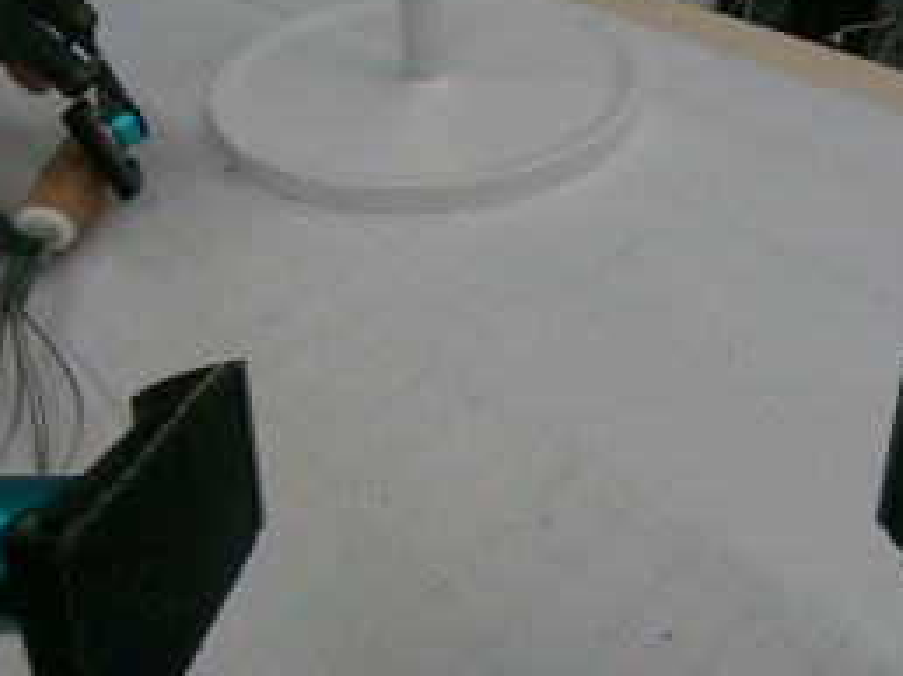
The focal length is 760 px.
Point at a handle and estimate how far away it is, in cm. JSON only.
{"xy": [64, 197], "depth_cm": 28.3}
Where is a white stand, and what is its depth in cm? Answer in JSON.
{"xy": [400, 106], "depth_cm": 34.6}
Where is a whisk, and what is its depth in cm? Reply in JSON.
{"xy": [19, 418], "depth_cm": 23.3}
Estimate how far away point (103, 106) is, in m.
0.296
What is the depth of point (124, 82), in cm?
39.9
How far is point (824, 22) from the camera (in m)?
1.547
